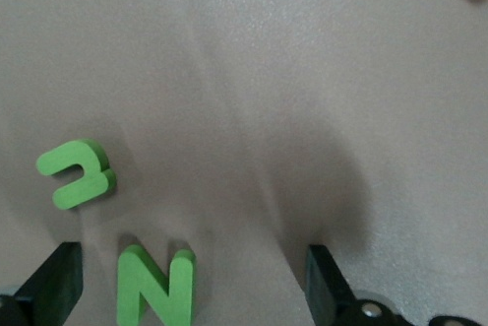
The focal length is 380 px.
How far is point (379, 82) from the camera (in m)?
0.137
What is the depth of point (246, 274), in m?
0.150
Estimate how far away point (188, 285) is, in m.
0.146
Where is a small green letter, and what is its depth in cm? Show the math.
Position in the image: (142, 283)
Opposite edges: (118, 288), (193, 294)
Apparent span = sqrt((193 - 118)^2 + (294 - 288)^2) = 75 px
Actual span ≈ 3.0 cm
Depth = focal length * actual span / apparent span = 380 * 3.0 / 75 = 15.2 cm
